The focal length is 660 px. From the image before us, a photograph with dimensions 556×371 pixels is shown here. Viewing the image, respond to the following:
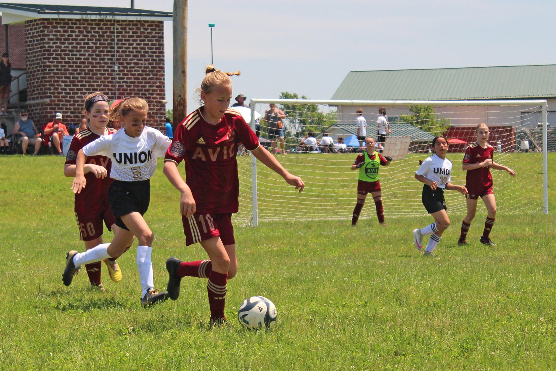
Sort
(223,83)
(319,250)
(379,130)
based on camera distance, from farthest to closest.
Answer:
(379,130) > (319,250) > (223,83)

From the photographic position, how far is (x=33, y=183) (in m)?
18.8

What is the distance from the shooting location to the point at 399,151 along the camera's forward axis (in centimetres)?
1964

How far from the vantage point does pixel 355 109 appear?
27119mm

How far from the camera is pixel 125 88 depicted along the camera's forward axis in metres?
25.4

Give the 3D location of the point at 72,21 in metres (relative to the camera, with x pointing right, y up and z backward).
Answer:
(-7.77, 6.18, -24.90)

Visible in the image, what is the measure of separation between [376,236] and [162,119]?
16104 mm

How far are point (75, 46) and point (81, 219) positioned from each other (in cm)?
1969

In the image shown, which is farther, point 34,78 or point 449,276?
point 34,78

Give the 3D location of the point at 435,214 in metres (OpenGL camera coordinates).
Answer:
(2.33, -0.43, -9.72)

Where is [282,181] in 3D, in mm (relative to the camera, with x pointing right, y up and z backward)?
(156, 134, -21484)

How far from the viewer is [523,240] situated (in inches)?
424

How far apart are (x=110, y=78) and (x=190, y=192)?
2163 centimetres

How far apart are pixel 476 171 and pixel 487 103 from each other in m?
6.13

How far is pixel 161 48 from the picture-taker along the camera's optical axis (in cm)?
2553

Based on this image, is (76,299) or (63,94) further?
(63,94)

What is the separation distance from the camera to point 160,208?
18.5 meters

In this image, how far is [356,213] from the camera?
570 inches

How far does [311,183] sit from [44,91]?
11.1 metres

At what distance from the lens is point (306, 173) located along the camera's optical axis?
70.8 ft

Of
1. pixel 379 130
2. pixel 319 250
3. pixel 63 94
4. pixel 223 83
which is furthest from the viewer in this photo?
pixel 63 94

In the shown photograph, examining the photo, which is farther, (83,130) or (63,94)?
(63,94)

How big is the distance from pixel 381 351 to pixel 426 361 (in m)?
0.36
